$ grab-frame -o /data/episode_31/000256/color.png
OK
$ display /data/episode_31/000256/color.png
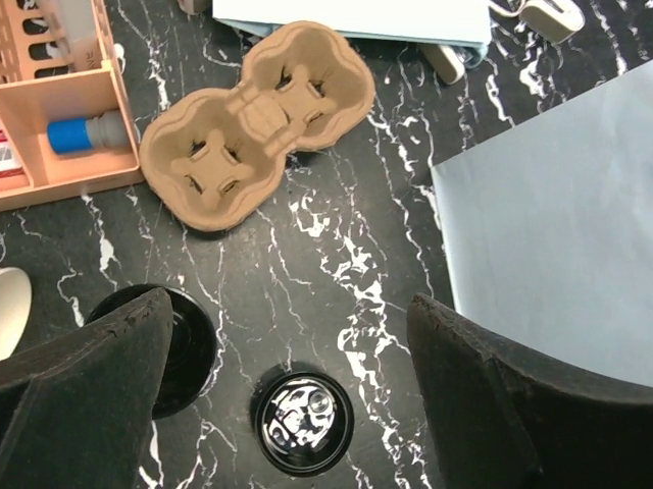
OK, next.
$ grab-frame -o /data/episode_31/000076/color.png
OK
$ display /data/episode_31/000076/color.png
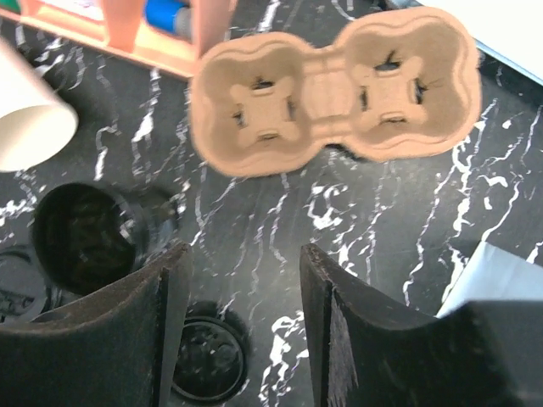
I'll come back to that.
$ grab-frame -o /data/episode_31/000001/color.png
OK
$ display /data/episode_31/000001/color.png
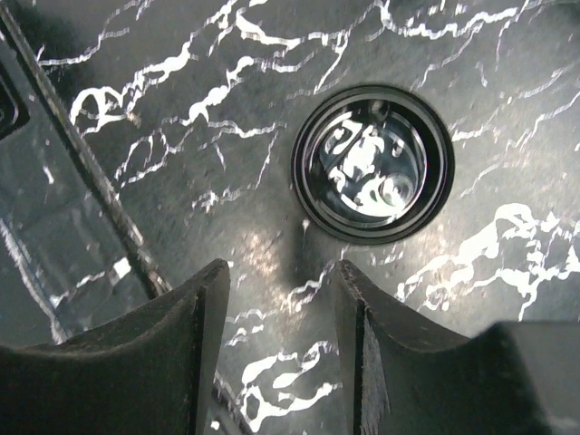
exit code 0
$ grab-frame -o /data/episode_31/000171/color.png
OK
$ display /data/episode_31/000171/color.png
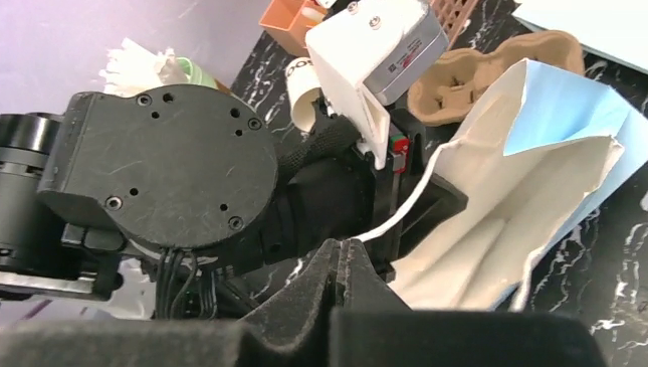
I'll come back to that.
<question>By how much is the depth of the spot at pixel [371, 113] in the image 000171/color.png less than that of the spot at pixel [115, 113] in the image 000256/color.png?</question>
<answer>16.7 cm.</answer>
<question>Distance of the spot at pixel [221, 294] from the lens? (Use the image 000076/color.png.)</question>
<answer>36.0 cm.</answer>
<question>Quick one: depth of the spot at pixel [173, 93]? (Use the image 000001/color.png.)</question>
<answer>25.0 cm.</answer>
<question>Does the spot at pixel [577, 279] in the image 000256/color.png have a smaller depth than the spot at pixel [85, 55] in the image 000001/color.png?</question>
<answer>No.</answer>
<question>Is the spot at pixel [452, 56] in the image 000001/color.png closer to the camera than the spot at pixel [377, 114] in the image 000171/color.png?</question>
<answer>No.</answer>
